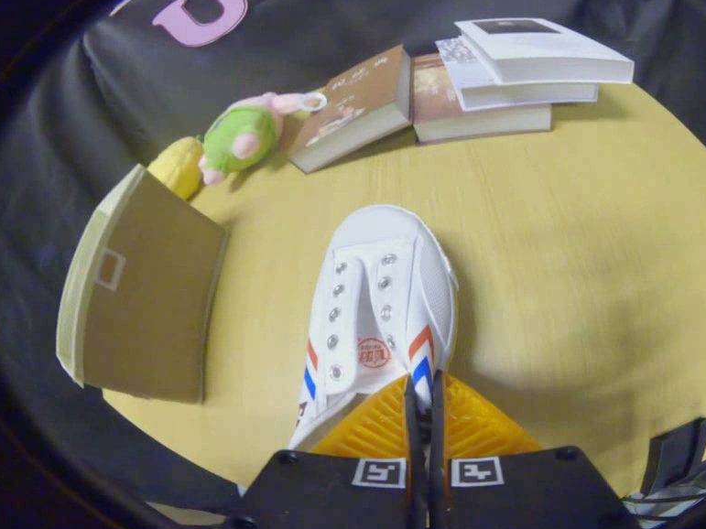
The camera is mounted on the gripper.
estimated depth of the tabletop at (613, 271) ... 17.9 cm
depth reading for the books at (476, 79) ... 24.8 cm
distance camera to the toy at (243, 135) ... 38.2 cm
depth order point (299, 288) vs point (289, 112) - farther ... point (289, 112)
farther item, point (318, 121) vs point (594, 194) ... point (318, 121)
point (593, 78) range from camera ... 17.3 cm
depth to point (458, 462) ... 6.3 cm
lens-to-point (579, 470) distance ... 4.3 cm
